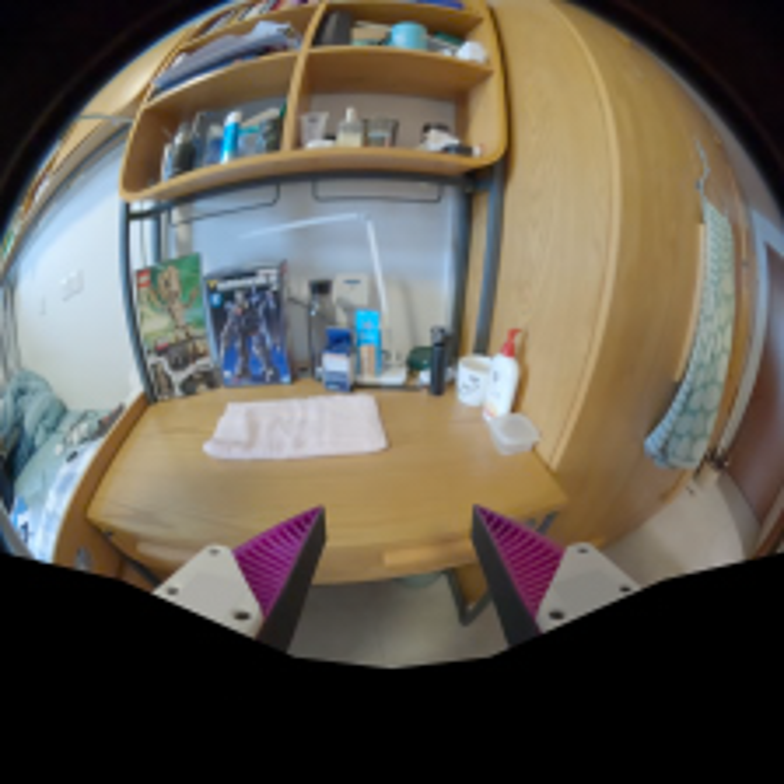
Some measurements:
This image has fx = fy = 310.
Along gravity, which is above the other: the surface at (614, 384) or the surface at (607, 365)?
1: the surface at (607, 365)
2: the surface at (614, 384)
1
